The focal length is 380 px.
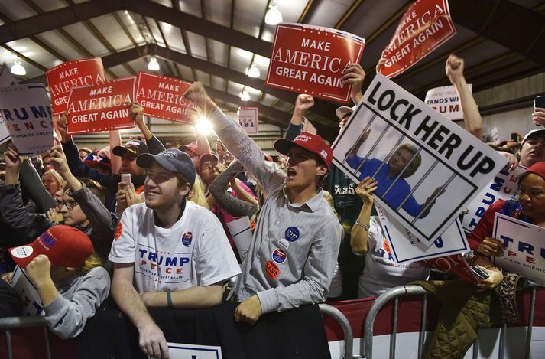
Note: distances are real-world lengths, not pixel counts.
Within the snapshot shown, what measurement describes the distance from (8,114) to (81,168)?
925mm

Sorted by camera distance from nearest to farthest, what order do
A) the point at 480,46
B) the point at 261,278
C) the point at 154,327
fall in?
the point at 154,327 < the point at 261,278 < the point at 480,46

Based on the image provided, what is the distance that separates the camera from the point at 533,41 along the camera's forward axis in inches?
256

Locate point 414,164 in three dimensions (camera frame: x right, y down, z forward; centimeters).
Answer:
(81, -8, 216)

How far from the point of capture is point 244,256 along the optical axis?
289cm

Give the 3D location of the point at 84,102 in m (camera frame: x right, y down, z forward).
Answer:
(-2.35, -0.96, 4.72)

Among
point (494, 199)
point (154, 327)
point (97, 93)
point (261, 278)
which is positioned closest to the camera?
point (154, 327)

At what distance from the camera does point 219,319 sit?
1.90m

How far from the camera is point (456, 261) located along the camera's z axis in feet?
7.02

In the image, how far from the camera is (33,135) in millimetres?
3080

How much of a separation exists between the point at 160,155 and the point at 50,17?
1136 cm

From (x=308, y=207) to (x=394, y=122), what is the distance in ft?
2.31

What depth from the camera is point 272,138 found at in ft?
87.2

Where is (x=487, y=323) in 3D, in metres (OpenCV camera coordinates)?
(1.29, 0.86, 2.27)

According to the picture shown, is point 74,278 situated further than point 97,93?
No

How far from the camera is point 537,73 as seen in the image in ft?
30.4

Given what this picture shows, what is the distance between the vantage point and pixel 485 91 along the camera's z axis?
38.7 feet

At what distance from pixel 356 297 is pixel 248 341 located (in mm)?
1207

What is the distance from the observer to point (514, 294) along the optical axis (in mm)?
2252

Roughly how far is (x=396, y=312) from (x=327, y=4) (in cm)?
778

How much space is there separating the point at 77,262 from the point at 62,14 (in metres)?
11.3

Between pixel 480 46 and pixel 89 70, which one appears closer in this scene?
pixel 89 70

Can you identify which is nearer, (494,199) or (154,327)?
(154,327)
